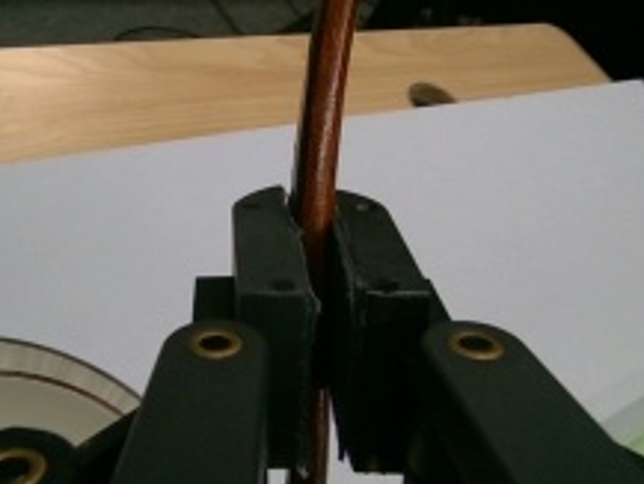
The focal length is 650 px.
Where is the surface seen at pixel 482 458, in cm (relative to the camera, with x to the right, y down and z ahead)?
(1.5, 2.0, 6.3)

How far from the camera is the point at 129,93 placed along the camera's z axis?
1.237 ft

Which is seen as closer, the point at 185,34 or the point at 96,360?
the point at 96,360

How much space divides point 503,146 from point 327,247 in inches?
15.93

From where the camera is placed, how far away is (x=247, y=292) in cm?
8.0

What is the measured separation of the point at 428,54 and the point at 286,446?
1.672 feet

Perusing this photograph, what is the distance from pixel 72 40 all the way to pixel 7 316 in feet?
4.09

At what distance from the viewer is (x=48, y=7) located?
135.1 cm

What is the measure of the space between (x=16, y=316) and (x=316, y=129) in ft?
0.66

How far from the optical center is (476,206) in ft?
1.39

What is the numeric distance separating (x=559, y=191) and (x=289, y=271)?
0.42 m

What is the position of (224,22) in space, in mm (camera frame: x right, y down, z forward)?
(-245, -546, 1577)

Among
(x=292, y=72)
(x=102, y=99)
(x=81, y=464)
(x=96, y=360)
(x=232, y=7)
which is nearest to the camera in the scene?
(x=81, y=464)

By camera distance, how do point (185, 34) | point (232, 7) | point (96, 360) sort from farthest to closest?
point (232, 7)
point (185, 34)
point (96, 360)

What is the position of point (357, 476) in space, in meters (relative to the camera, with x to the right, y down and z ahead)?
(0.014, 0.100, 0.279)

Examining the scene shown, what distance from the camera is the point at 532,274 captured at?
408mm

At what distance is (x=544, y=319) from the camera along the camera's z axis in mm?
389

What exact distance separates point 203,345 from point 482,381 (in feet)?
0.10

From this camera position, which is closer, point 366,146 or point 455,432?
point 455,432

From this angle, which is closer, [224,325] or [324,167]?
[224,325]

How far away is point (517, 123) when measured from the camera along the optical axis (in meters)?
0.50

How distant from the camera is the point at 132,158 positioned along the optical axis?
321mm

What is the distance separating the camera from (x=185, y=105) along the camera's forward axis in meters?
0.39
